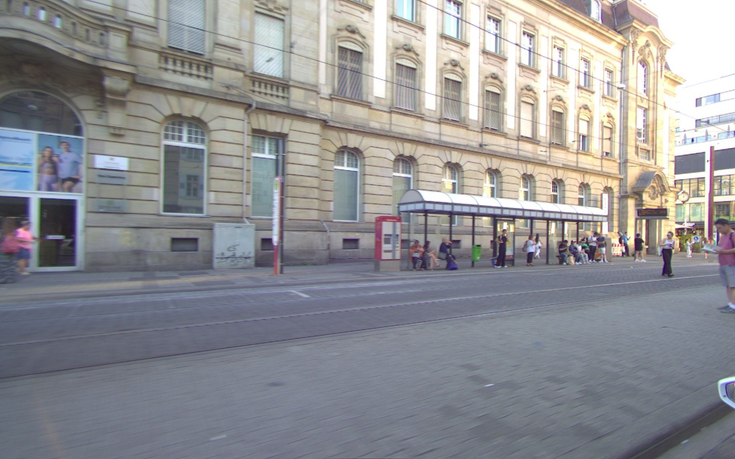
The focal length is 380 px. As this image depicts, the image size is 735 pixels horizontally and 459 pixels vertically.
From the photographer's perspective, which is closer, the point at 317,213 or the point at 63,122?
the point at 63,122

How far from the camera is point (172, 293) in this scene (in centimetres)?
830

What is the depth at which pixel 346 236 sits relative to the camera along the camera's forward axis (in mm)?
18448

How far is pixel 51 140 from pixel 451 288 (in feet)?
43.8

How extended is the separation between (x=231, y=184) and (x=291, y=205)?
2600 millimetres

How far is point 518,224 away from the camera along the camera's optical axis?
2485cm

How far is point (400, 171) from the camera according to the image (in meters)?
20.5

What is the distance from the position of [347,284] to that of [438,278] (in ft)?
10.1

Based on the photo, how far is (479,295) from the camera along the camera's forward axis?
8.48 metres

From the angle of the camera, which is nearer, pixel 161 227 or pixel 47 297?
pixel 47 297

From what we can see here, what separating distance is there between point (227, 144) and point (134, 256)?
506 centimetres

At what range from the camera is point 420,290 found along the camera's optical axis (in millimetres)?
9027

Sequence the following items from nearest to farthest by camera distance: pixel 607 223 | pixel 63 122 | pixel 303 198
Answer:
1. pixel 63 122
2. pixel 303 198
3. pixel 607 223

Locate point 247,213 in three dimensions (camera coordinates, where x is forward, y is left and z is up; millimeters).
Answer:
(15296, 4852, 612)

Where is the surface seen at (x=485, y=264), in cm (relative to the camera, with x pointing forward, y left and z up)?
(1595, -501, -144)

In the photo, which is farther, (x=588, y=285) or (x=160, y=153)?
(x=160, y=153)

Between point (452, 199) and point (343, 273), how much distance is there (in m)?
5.43

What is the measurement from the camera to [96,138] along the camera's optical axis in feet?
41.2

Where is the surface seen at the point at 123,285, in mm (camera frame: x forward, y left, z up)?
(8470, 5456, -1214)

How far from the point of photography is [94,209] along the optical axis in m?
12.5

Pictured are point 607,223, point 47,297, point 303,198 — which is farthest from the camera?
point 607,223

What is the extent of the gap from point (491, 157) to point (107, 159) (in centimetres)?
1968

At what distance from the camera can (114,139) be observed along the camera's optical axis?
12.8 metres
